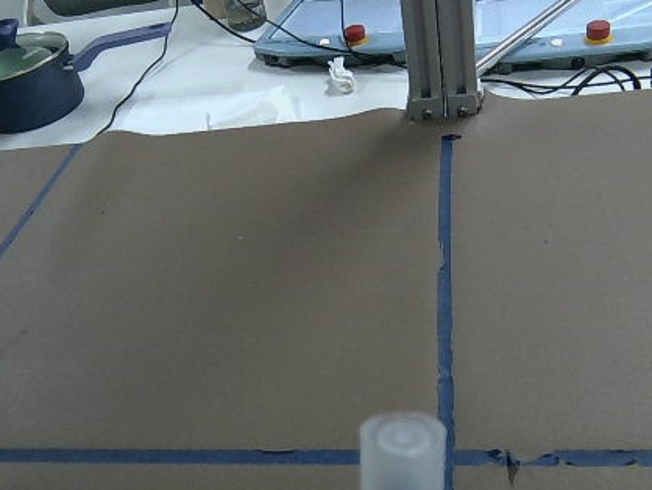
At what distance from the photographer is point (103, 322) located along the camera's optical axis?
551 mm

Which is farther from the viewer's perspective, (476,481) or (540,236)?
(540,236)

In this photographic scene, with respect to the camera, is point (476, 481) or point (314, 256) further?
point (314, 256)

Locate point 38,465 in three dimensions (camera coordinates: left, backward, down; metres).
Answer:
(0.181, -0.452, 0.139)

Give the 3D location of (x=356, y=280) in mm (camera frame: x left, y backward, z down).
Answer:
(-23, -535, 26)

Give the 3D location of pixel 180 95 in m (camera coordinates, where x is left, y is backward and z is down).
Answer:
(0.217, -1.082, -0.222)

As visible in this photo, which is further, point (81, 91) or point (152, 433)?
point (81, 91)

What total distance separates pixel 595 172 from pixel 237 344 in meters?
0.318

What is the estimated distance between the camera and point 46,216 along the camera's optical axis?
68.8 centimetres

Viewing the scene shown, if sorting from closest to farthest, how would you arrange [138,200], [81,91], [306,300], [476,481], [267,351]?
[476,481]
[267,351]
[306,300]
[138,200]
[81,91]

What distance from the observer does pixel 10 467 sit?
45.6 cm

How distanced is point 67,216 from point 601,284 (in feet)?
1.556

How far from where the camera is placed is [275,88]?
1.021m

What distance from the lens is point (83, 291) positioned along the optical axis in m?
0.586

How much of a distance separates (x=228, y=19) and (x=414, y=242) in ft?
2.640

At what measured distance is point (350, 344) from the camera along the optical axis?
1.590 feet

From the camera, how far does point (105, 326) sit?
546 mm

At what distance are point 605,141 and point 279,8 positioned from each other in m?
0.776

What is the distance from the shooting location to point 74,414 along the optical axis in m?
0.481

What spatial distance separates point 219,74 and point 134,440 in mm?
769

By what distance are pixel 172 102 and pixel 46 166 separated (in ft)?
1.095

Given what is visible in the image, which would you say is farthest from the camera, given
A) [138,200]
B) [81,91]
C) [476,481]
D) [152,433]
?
[81,91]

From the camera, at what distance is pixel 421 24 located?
2.057 feet
